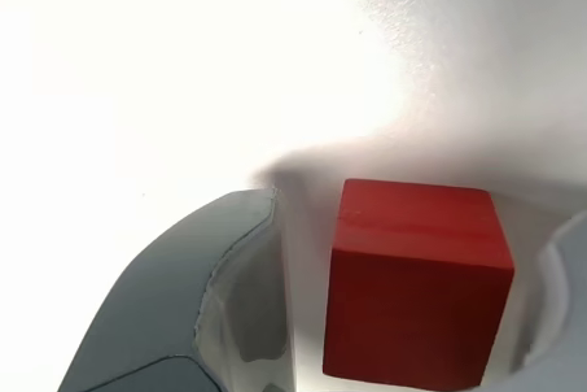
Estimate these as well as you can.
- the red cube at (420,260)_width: 3.9 cm.
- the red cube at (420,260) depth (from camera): 11.0 cm.
